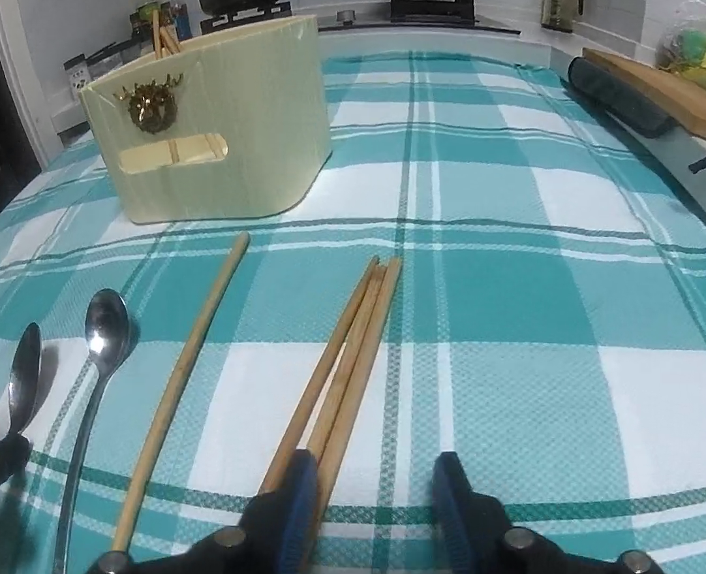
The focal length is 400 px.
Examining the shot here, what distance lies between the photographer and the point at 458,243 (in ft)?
0.743

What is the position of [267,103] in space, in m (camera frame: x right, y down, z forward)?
(-0.052, -0.112, 0.222)

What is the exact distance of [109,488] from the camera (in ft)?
0.444

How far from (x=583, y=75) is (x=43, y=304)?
645 millimetres

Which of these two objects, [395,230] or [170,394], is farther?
[395,230]

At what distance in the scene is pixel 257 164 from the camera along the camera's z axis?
0.242 m

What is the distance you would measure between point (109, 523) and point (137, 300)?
136 millimetres

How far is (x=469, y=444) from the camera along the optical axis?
138mm

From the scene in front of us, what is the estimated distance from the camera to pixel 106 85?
207mm

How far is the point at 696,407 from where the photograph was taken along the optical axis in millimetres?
131

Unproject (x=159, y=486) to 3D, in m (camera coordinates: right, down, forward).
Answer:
(-0.081, 0.078, 0.136)

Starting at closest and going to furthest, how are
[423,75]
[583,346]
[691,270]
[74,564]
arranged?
1. [74,564]
2. [583,346]
3. [691,270]
4. [423,75]

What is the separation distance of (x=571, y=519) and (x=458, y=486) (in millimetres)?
61

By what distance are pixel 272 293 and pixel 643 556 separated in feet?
0.643

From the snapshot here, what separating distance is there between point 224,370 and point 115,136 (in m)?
0.195

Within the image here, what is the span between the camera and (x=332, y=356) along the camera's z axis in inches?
6.93

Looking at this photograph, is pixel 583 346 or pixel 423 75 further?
pixel 423 75

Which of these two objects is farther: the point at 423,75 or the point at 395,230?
the point at 423,75

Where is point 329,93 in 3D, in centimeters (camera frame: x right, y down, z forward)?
(-3.2, -25.3, 47.8)

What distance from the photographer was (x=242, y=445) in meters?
0.148

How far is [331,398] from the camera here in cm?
15.8

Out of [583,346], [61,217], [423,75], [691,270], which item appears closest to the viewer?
[583,346]

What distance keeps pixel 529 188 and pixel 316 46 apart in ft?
0.623
